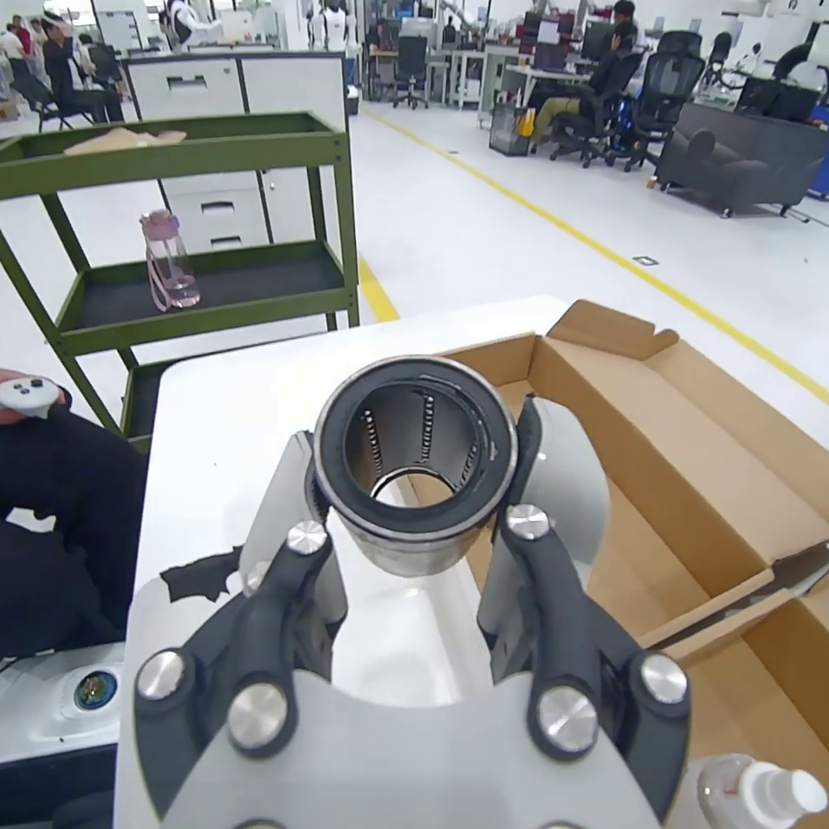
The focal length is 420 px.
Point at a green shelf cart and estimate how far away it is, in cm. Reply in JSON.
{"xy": [277, 281], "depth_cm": 106.8}
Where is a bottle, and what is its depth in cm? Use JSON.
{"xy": [732, 799], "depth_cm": 15.8}
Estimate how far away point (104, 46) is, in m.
3.765
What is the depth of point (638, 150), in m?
3.369
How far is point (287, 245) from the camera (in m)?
1.152
